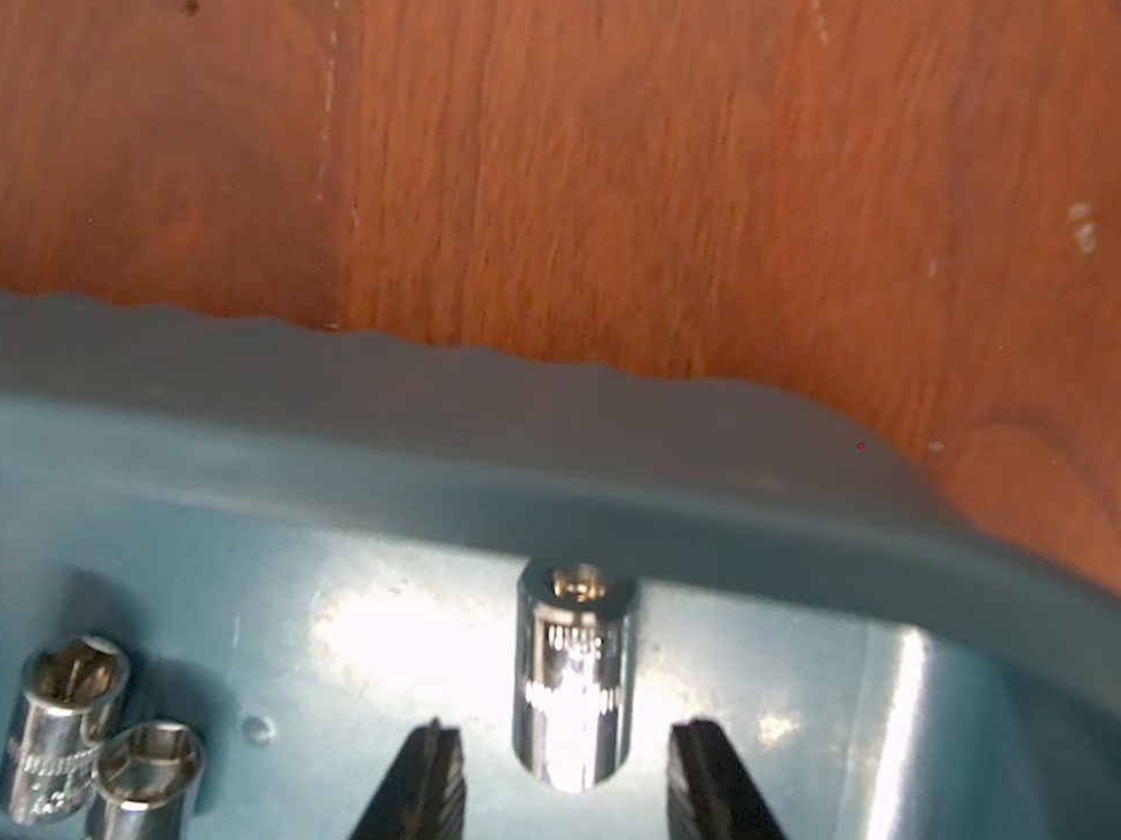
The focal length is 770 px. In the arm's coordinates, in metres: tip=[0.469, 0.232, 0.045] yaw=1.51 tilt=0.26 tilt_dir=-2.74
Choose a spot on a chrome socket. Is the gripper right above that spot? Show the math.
Chrome socket: at (573, 606)
Going straight down, the gripper lands at: (594, 717)
Offset right in the picture ≈ -0.003 m
Offset up in the picture ≈ 0.015 m
Picture right, in the arm's axes = (cos(yaw), sin(yaw)) = (cos(1.51), sin(1.51)) = (0.061, 0.998)
Picture up, in the arm's axes = (-sin(yaw), cos(yaw)) = (-0.998, 0.061)
Move = offset right · picture right + offset up · picture up = -0.003 · (0.061, 0.998) + 0.015 · (-0.998, 0.061) = (-0.015, -0.002) m
Goal = tip + move = (0.469, 0.232) + (-0.015, -0.002) = (0.454, 0.230) m
Distance to move = √((-0.015)² + (-0.002)²) = 0.015 m
Lined up (within 0.02 m)? 0.015 < 0.02, so yes
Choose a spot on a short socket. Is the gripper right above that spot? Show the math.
Short socket: at (76, 673)
Going straight down, the gripper lands at: (594, 717)
Offset right in the picture ≈ -0.088 m
Offset up in the picture ≈ -0.009 m, ignoring height (the point only appears above the landing spot because of the viewpoint)
Picture right, in the arm's axes = (cos(yaw), sin(yaw)) = (cos(1.51), sin(1.51)) = (0.061, 0.998)
Picture up, in the arm's axes = (-sin(yaw), cos(yaw)) = (-0.998, 0.061)
Move = offset right · picture right + offset up · picture up = -0.088 · (0.061, 0.998) + (-0.009) · (-0.998, 0.061) = (0.004, -0.088) m
Goal = tip + move = (0.469, 0.232) + (0.004, -0.088) = (0.473, 0.144) m
Distance to move = √(0.004² + (-0.088)²) = 0.088 m
Lined up (within 0.02 m)? 0.088 ≥ 0.02, so no
